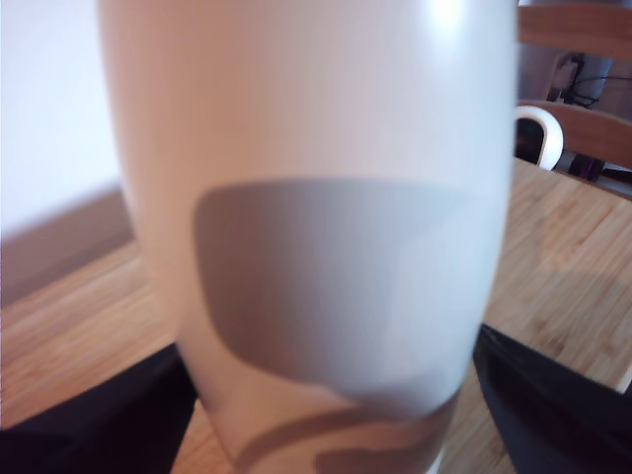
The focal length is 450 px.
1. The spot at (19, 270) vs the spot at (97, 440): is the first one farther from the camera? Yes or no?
yes
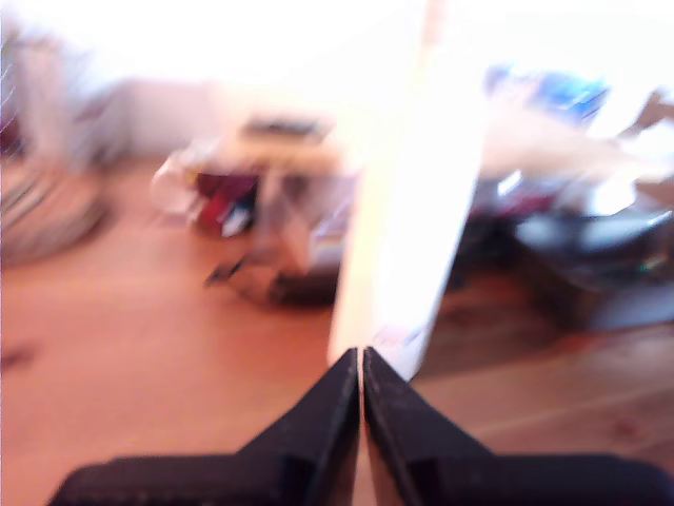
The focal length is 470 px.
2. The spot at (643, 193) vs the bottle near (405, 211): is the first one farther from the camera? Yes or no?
yes
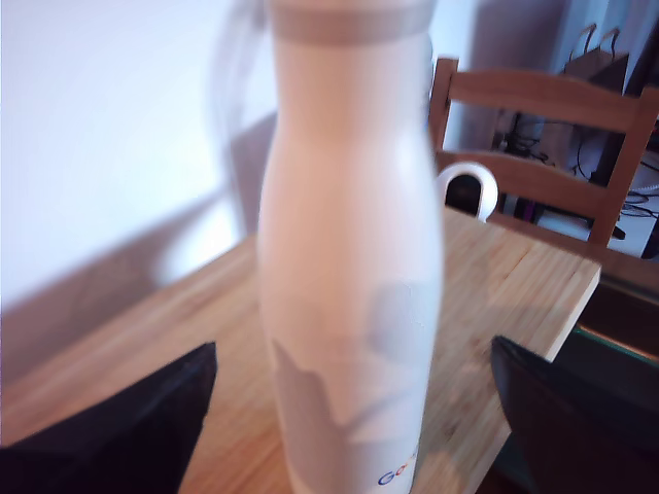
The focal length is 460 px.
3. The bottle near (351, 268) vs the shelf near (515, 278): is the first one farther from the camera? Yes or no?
no
